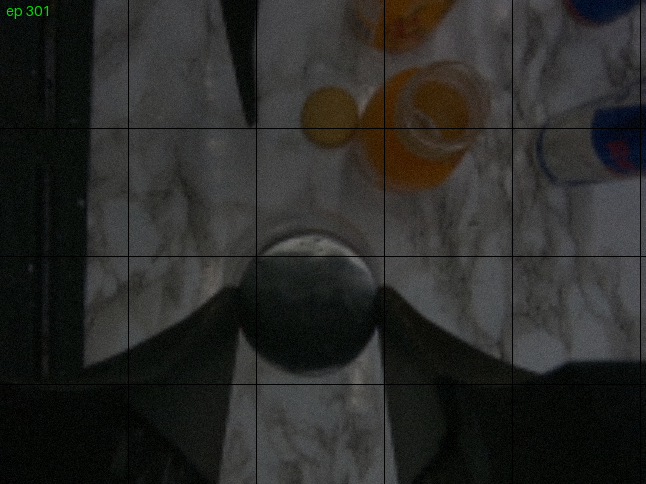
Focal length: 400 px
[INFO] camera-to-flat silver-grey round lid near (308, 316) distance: 14.0 centimetres
